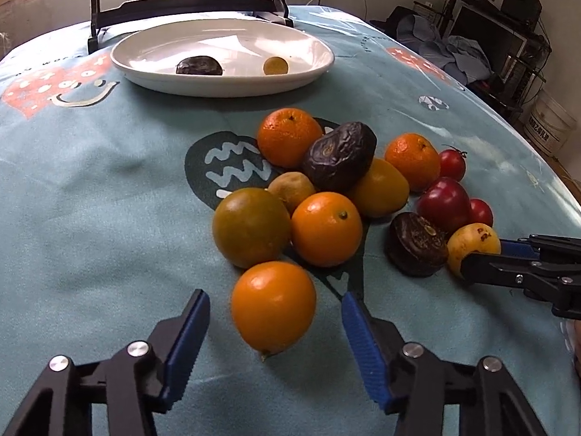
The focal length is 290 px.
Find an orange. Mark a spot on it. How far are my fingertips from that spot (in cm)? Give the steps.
Where the fingertips would meet: at (274, 295), depth ~ 13.1 cm
Orange: at (327, 225), depth ~ 12.8 cm
Ahead = object depth - fingertip depth = 12.8 - 13.1 = -0.3 cm
Right of the fingertips ~ 2.4 cm
Down from the fingertips ~ -3.3 cm
Total distance = sqrt(ahead**2 + right**2 + down**2) = sqrt((-0.3)**2 + 2.4**2 + (-3.3)**2) = 4.1 cm
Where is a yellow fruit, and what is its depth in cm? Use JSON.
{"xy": [381, 192], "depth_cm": 15.9}
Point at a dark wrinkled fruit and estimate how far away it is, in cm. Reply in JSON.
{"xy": [340, 158], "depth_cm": 14.4}
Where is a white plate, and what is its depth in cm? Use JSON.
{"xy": [242, 43], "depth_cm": 34.3}
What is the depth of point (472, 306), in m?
0.14
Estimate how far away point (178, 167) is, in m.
0.18
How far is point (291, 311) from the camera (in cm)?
10.7
